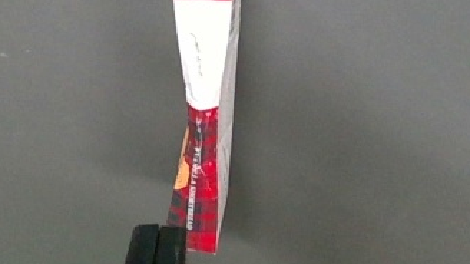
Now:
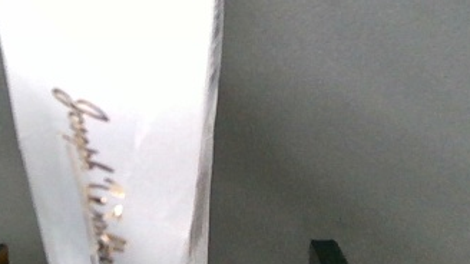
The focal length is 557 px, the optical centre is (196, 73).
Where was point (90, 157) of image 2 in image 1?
[198, 49]
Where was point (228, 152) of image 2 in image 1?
[241, 60]
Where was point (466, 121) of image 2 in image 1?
[341, 50]
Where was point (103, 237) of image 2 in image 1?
[197, 68]
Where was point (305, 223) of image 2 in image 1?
[273, 92]
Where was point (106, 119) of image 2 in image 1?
[199, 39]
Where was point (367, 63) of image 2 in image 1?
[300, 25]
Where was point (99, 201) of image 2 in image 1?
[196, 59]
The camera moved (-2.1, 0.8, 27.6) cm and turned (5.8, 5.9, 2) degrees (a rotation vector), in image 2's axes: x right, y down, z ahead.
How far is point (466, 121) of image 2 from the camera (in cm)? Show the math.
In image 1: (341, 50)
Lens distortion: small
Corrected for the turn = (341, 50) rotated by (-5.8, -5.9, -2) degrees = (281, 102)
Parallax in x = 281 − 466 = -185 px
Pixels from centre = 281 − 196 = 85 px
Depth = (focal length × move right − pixels from centre × move ahead) / parallax = (557 × (-2.1) − 85 × 27.6) / (-185) = (-1169.7 − 2346) / (-185) = -3515.7 / (-185) = 19.0 cm
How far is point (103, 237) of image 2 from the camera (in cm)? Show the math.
In image 1: (197, 68)
Lens distortion: small
Corrected for the turn = (197, 68) rotated by (-5.8, -5.9, -2) degrees = (140, 126)
Parallax in y = 126 − 237 = -111 px
Pixels from centre = 126 − 73 = 53 px
Depth = (focal length × move down − pixels from centre × move ahead) / parallax = (557 × 0.8 − 53 × 27.6) / (-111) = (445.6 − 1462.8) / (-111) = -1017.2 / (-111) = 9.2 cm
